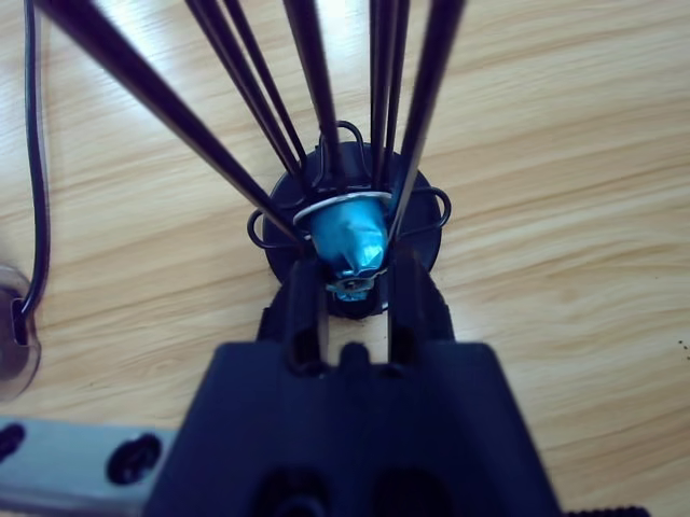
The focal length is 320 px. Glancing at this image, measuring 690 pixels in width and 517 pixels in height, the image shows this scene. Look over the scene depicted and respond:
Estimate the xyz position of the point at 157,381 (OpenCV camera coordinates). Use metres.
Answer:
(-0.122, 0.068, 0.200)

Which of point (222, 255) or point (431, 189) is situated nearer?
point (431, 189)

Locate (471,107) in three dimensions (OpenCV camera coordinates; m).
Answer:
(0.078, -0.109, 0.211)

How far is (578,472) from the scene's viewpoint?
0.182 m

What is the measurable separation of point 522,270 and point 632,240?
0.233 ft

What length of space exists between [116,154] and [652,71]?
371 millimetres

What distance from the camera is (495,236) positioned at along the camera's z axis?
200 mm

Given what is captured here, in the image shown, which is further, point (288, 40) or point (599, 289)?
point (288, 40)

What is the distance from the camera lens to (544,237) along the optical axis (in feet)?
0.652

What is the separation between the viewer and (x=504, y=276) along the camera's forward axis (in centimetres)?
19.7

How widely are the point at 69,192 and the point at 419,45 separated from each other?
10.27 inches

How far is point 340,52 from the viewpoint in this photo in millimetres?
221

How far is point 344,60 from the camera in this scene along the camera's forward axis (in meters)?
0.220

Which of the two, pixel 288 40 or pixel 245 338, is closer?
pixel 245 338

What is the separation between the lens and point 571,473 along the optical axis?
0.182 m

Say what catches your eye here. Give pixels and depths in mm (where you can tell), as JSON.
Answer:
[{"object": "suction cup", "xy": [16, 323], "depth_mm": 195}, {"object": "blue capsule", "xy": [346, 236]}, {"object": "black wire capsule holder", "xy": [332, 162]}]

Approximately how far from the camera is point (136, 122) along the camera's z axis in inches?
8.72

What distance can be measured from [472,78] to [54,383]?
341 millimetres
